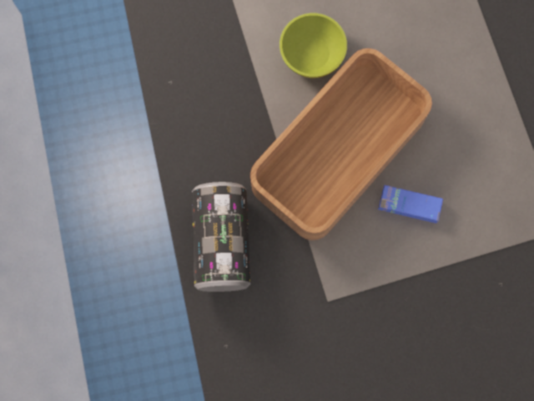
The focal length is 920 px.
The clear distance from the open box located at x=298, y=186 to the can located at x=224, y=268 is 8 mm.
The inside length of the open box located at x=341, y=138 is 217 mm.
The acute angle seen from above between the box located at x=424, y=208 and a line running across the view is 14 degrees.
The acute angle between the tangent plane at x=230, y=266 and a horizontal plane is 21 degrees.
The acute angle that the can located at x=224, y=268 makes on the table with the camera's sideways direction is 88 degrees.
